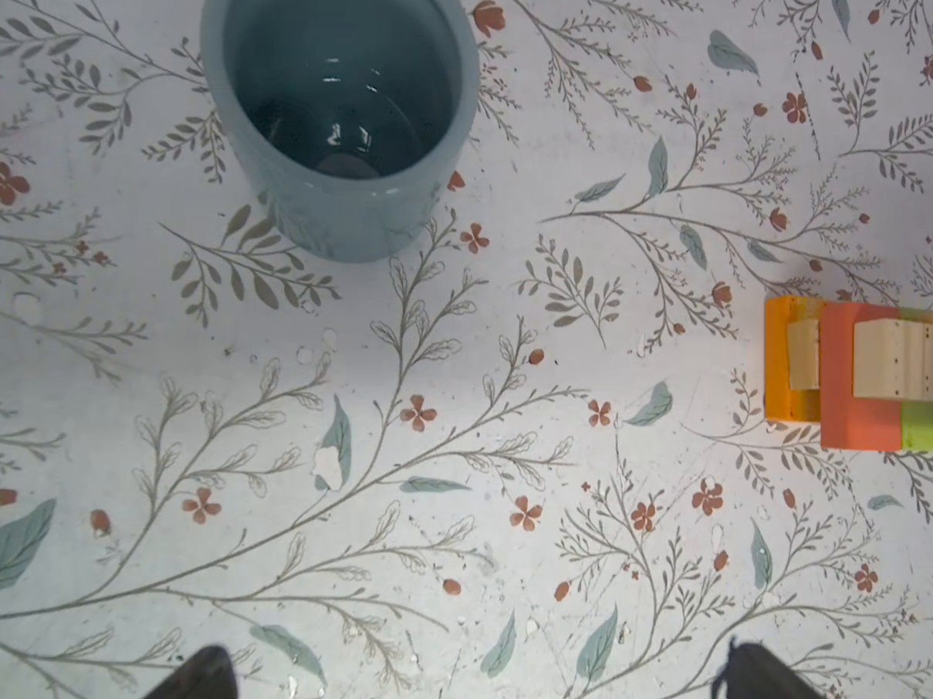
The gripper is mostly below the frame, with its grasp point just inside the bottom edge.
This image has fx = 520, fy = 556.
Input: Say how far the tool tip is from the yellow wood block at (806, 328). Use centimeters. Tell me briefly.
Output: I estimate 22.2 centimetres.
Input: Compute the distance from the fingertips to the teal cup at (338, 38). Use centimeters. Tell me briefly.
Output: About 19.2 centimetres.
